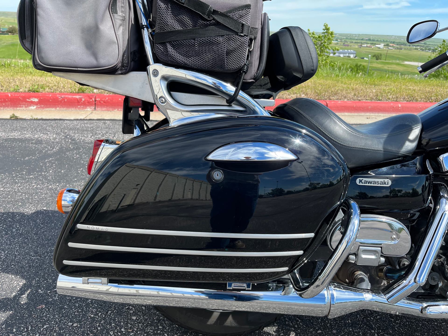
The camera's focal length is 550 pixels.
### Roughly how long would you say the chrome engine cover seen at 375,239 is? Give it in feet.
About 0.6 feet.

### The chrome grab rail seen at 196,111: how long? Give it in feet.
About 0.9 feet.

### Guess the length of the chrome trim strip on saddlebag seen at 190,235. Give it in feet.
About 1.6 feet.

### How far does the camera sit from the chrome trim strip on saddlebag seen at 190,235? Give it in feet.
About 3.8 feet.

